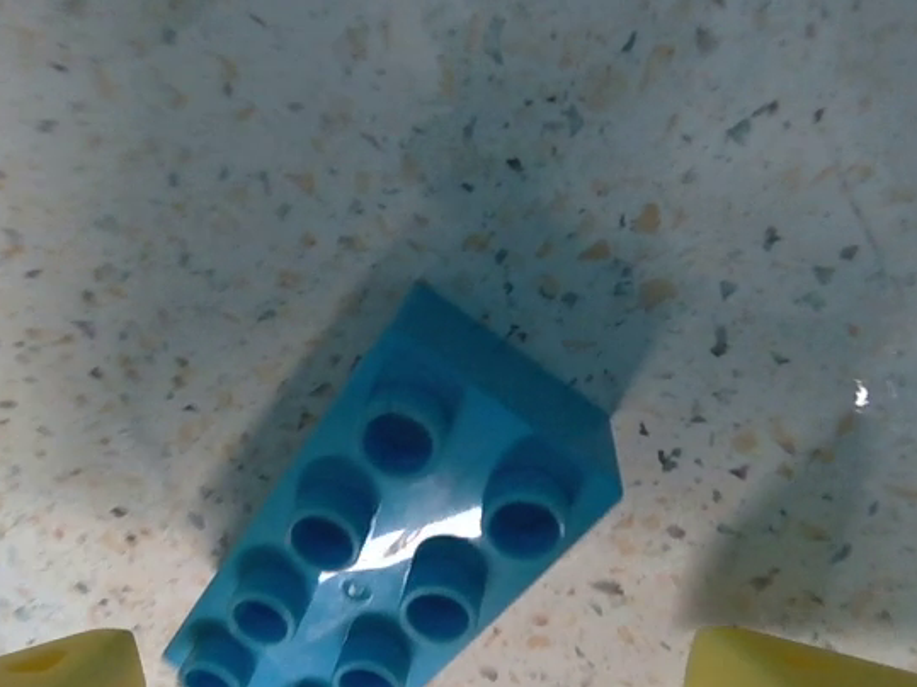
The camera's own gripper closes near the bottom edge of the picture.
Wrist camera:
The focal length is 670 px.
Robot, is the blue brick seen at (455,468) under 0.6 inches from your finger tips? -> No
